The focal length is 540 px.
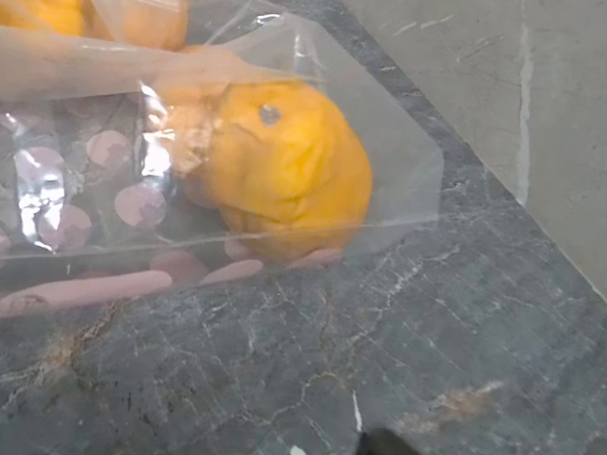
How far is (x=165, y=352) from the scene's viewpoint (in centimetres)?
21.9

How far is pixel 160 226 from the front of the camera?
0.252 meters

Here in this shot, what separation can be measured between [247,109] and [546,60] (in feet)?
0.869

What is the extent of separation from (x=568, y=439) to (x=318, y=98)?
15.8cm

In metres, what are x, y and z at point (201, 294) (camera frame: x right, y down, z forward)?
(-0.045, 0.028, 0.242)

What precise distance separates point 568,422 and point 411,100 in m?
0.195

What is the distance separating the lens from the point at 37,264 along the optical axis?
0.705 feet

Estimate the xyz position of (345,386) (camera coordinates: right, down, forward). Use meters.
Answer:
(0.012, 0.058, 0.247)

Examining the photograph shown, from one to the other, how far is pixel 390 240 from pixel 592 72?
0.180 metres

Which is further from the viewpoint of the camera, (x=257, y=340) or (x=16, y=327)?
(x=257, y=340)

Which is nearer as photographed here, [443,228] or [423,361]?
[423,361]

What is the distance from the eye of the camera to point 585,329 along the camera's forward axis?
0.319 meters

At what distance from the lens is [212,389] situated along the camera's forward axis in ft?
0.720

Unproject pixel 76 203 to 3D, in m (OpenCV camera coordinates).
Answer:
(-0.104, -0.009, 0.238)

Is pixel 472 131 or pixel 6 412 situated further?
pixel 472 131

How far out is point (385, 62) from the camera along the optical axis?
1.391 feet

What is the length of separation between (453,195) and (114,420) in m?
0.226

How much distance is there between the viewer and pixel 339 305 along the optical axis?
0.270 meters

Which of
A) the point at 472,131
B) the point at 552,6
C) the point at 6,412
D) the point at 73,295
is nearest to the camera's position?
the point at 6,412

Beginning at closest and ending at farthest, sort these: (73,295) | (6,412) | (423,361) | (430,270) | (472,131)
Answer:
(6,412) < (73,295) < (423,361) < (430,270) < (472,131)

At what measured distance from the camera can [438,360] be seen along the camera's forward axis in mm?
274

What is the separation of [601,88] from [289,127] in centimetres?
25.0

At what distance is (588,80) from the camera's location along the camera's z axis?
0.399 m
